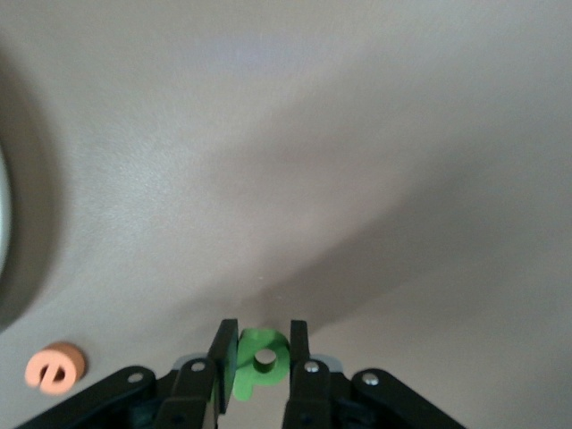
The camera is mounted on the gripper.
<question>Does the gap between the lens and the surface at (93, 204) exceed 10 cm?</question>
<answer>Yes.</answer>
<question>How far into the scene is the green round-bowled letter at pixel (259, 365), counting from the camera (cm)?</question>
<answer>15.1 cm.</answer>
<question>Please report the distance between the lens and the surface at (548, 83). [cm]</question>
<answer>16.7 cm.</answer>
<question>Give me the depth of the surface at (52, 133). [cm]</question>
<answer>16.7 cm.</answer>
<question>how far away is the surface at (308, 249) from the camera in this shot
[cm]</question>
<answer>18.0 cm.</answer>
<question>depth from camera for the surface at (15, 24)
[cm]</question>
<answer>15.8 cm.</answer>
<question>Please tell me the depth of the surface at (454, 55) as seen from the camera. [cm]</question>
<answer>16.4 cm.</answer>
